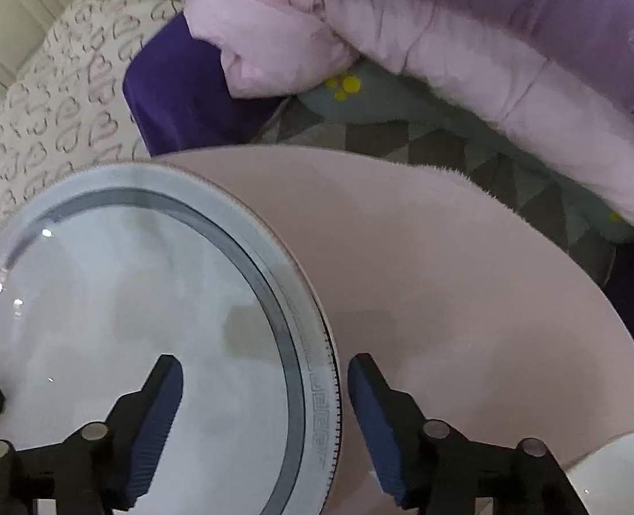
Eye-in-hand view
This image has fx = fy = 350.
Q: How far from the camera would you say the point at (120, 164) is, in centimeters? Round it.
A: The camera is 13 cm from the point at (120, 164).
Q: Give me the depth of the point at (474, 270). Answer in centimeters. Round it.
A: Looks like 14 cm.
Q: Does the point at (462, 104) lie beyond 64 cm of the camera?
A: No
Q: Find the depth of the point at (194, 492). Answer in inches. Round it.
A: That's 5 in.
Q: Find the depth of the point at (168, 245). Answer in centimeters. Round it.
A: Somewhere near 13 cm.
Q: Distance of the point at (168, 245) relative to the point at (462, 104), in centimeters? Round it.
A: Roughly 38 cm.
